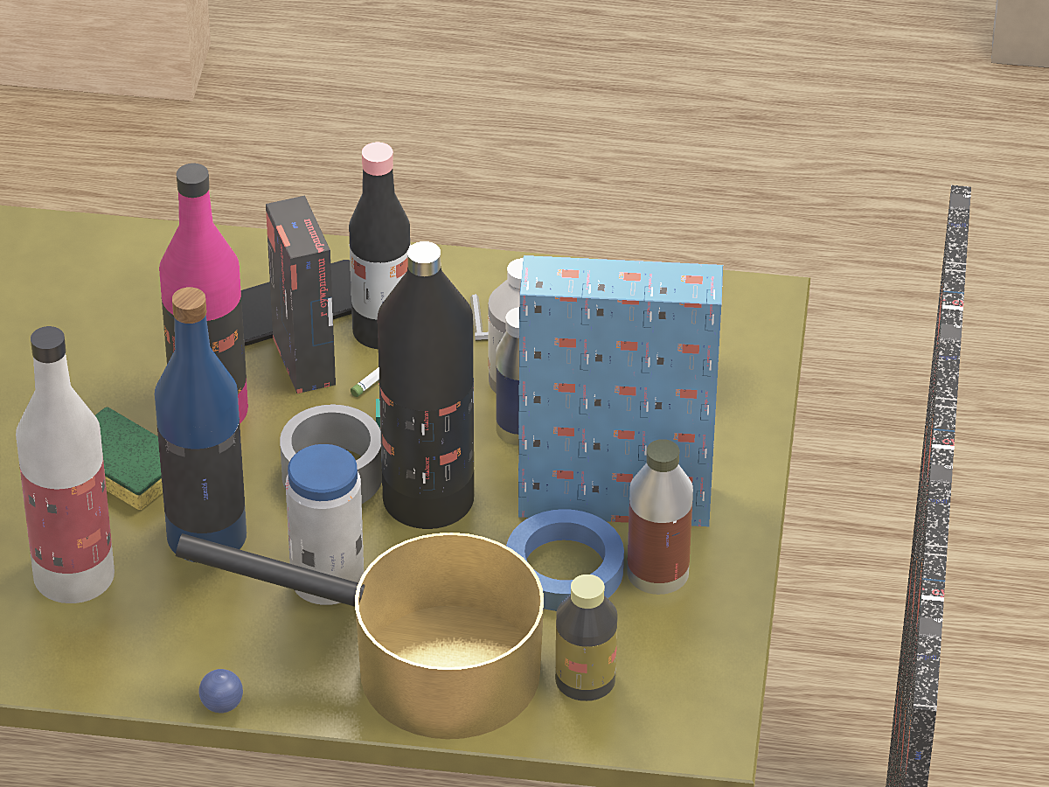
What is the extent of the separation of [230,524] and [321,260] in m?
0.276

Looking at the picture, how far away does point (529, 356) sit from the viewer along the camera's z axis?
341.7 centimetres

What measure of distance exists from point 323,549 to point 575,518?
0.259 metres

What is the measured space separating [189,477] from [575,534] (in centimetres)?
37.4

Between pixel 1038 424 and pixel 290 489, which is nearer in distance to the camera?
pixel 290 489

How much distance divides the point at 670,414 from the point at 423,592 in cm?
28.3

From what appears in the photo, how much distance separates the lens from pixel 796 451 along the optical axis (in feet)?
15.639

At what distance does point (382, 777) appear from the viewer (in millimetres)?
4364

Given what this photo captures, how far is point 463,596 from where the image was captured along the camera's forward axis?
11.360ft

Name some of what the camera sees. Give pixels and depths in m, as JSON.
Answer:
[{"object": "box", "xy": [301, 294], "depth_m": 3.598}]

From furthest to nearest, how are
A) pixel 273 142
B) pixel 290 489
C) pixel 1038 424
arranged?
1. pixel 273 142
2. pixel 1038 424
3. pixel 290 489

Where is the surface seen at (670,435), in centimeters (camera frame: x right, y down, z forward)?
(13.6, 3.9, 347.4)

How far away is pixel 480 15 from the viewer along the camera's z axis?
17.807 ft

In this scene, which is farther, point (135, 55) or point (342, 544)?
point (135, 55)

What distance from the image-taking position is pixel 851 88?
208.96 inches

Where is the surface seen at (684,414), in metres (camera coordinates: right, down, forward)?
(0.148, 0.020, 3.455)

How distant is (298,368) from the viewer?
12.016 feet

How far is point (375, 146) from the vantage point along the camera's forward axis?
11.821 feet
